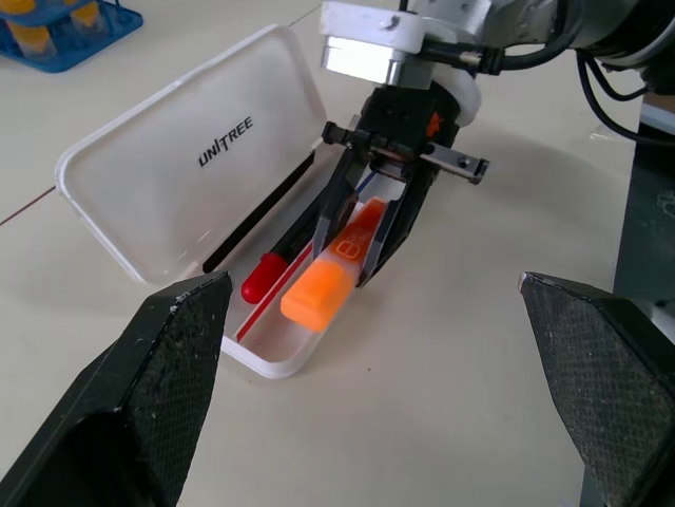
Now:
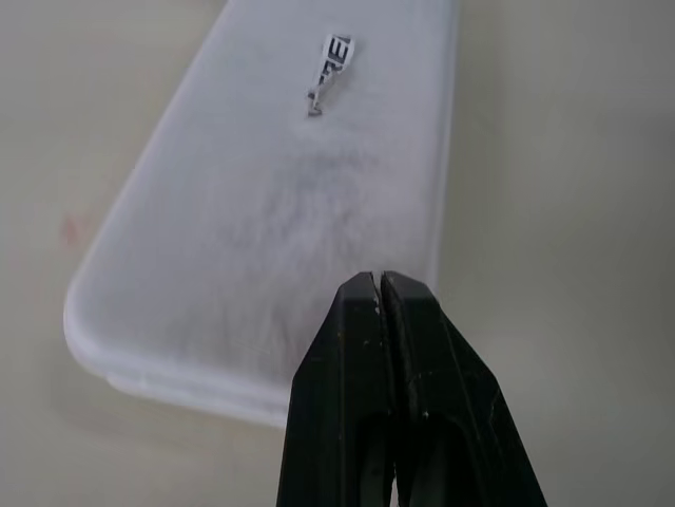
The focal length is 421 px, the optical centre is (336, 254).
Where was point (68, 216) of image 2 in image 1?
[202, 257]
